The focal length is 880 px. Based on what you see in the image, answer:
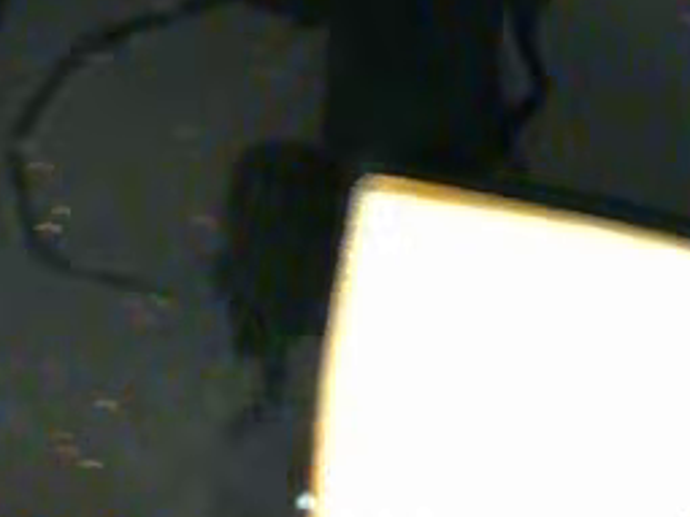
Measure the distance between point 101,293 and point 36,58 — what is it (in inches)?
1.53

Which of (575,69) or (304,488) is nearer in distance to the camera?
(575,69)

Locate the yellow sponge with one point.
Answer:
[550, 439]

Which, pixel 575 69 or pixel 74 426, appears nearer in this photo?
pixel 575 69

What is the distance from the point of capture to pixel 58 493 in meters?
0.16

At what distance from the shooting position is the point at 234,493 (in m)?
0.15

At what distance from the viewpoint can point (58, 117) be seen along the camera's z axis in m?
0.14

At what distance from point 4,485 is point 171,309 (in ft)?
0.16

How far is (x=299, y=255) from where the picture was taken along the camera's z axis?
14.3cm

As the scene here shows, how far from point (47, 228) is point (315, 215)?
0.04 meters

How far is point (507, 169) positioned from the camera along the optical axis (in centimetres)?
13.8

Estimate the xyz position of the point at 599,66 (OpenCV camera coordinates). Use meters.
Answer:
(0.038, -0.028, 0.133)

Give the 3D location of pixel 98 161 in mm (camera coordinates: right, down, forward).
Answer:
(-39, -15, 141)

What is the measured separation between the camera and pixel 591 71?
0.437 feet

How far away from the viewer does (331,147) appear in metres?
0.14

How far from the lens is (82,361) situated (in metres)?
0.15
